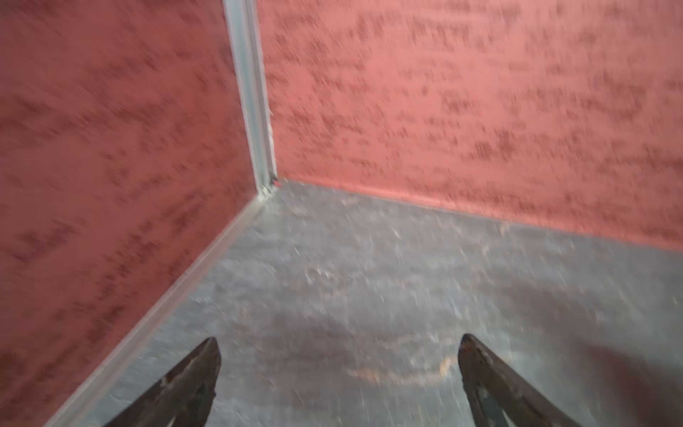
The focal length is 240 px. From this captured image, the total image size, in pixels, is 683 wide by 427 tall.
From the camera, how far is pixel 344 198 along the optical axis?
472mm

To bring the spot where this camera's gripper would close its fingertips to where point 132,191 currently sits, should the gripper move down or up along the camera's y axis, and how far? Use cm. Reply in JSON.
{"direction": "up", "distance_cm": 7.3}

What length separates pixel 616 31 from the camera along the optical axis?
0.30 meters

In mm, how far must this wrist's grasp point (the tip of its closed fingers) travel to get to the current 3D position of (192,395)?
50

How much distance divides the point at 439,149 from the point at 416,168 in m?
0.05

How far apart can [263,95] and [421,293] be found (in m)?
0.42

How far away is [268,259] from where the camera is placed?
346mm

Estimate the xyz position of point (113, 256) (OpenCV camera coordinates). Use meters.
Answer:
(-0.254, 0.047, 0.270)

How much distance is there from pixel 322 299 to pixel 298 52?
1.224ft

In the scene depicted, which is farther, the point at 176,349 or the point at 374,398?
the point at 176,349

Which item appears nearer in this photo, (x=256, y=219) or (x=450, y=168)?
(x=256, y=219)

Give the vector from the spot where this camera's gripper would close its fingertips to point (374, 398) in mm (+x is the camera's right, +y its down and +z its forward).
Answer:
(34, 111, 129)

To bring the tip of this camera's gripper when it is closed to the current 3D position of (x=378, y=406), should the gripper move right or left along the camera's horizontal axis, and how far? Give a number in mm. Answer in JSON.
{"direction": "right", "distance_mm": 37}

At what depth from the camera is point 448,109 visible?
0.39m

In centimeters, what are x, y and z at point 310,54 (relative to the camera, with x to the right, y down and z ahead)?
(-4.8, -24.6, 40.3)

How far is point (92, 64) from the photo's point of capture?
221 mm

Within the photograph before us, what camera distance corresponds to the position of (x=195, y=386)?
3.10 inches

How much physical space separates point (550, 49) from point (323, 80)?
1.068ft

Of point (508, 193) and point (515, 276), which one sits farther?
point (508, 193)

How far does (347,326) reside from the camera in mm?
275

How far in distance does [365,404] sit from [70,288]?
304 millimetres

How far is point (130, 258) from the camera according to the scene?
29.0cm

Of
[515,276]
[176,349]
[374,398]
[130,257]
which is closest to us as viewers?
[374,398]

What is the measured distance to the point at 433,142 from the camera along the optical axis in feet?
1.40

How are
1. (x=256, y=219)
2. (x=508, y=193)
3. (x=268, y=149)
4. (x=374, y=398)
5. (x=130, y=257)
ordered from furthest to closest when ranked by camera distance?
(x=268, y=149)
(x=508, y=193)
(x=256, y=219)
(x=130, y=257)
(x=374, y=398)

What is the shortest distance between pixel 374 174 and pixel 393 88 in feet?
0.50

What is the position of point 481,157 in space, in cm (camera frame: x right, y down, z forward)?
(24.7, -8.9, 41.6)
